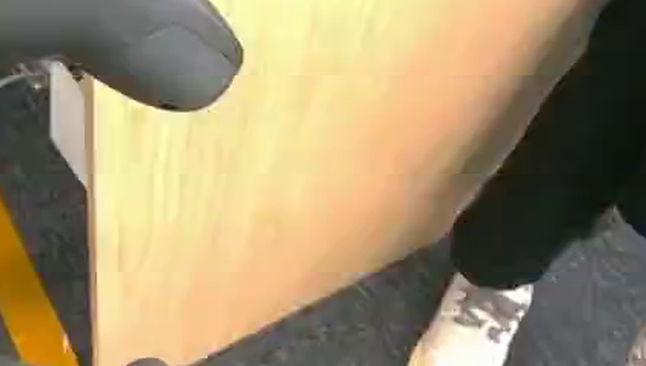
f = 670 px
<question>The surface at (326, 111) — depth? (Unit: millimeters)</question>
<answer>564 millimeters</answer>
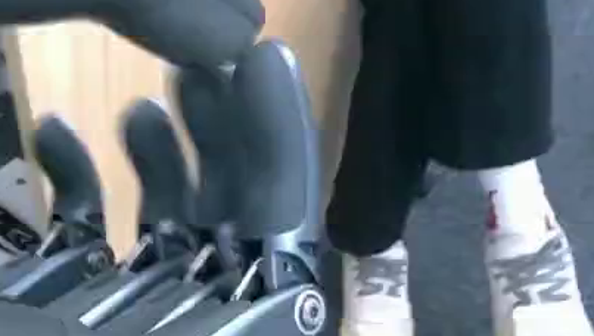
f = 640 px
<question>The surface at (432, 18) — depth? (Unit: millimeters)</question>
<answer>751 millimeters</answer>
